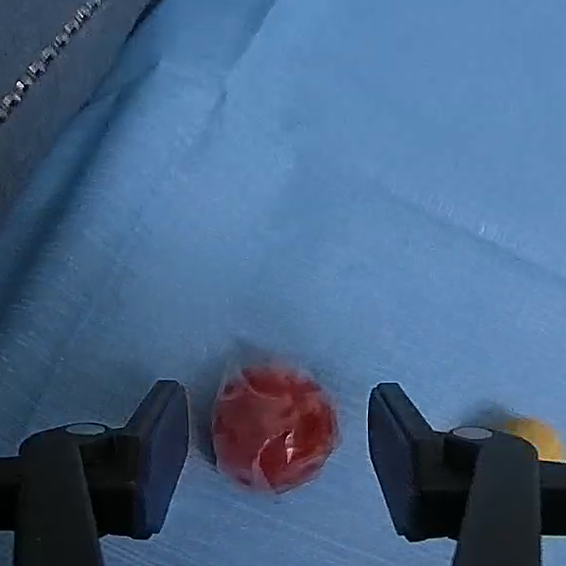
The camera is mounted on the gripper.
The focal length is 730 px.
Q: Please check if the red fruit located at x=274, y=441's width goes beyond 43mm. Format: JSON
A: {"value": false}
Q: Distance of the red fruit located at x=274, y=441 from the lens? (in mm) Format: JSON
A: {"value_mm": 173}
